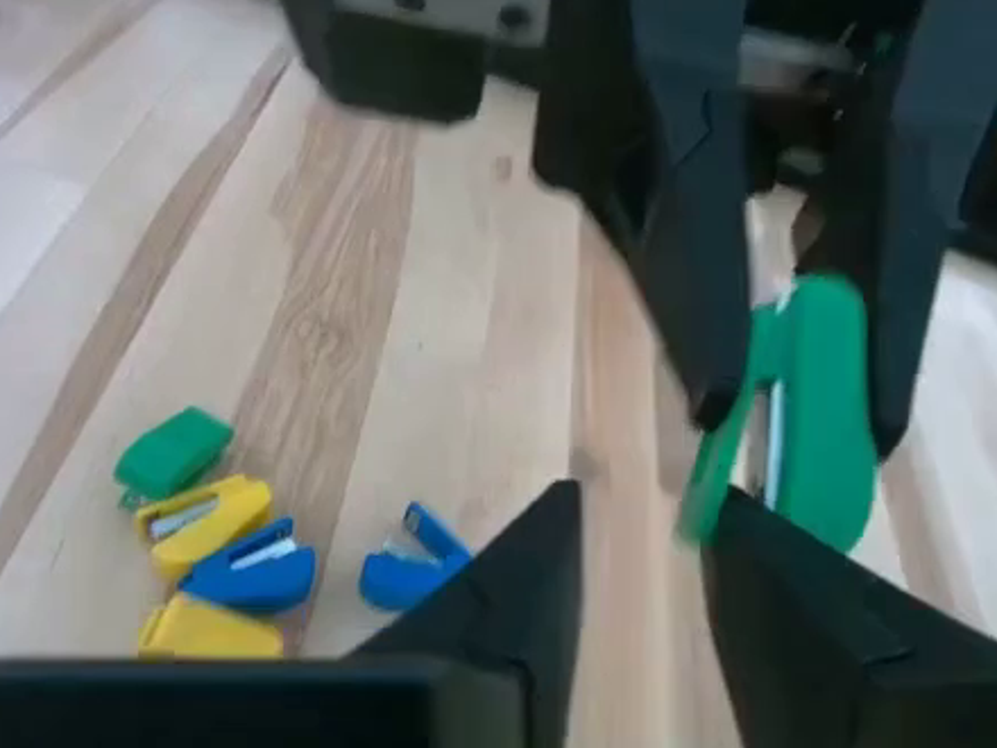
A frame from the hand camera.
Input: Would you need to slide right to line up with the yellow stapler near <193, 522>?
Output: no
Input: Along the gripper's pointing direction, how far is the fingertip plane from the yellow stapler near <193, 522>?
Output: 106mm
